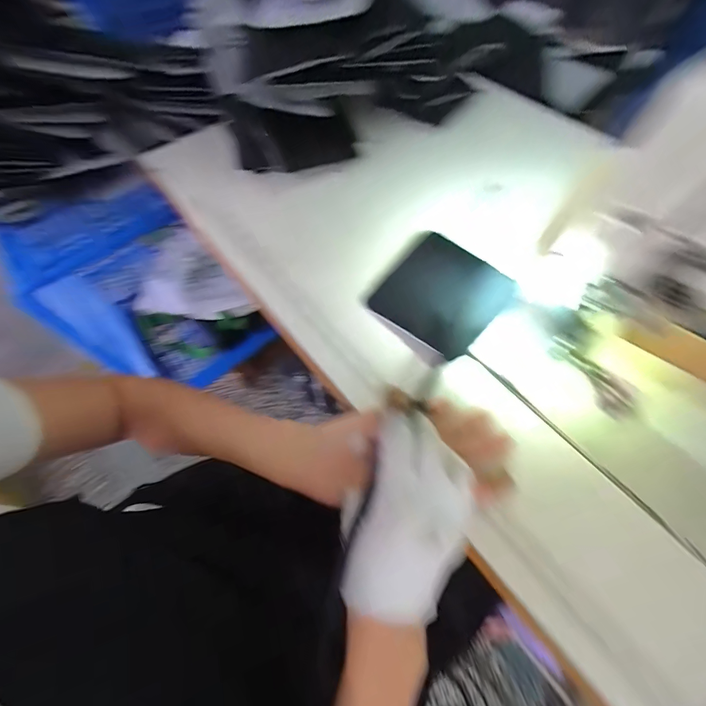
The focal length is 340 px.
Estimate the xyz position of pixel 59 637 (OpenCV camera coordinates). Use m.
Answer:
(-0.251, 0.244, 0.293)

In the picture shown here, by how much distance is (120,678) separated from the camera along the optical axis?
300 mm

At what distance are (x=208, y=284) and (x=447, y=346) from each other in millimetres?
714

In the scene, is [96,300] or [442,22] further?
[96,300]

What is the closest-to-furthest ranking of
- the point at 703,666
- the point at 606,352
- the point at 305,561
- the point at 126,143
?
the point at 703,666 < the point at 606,352 < the point at 305,561 < the point at 126,143

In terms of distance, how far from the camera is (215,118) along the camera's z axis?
532 millimetres

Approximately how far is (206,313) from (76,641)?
694mm

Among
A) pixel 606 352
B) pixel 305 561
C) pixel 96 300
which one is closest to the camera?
pixel 606 352

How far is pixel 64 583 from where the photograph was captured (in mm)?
301

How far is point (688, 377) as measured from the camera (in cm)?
31.1

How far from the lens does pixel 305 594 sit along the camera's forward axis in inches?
13.99

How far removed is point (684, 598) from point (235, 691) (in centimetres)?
37.2

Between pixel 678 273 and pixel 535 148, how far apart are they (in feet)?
1.613

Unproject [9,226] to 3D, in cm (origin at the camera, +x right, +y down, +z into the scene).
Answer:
(-50.3, -18.6, 50.5)

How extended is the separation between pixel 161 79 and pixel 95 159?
0.145m

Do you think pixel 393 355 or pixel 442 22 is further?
pixel 442 22

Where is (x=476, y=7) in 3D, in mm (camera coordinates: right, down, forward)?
(269, -755, 747)

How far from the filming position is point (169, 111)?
509 mm

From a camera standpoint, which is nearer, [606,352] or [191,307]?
[606,352]

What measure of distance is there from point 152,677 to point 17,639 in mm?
114

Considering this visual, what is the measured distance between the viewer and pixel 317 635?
0.340 metres

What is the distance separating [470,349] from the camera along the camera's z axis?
0.336 metres

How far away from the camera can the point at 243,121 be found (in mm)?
458
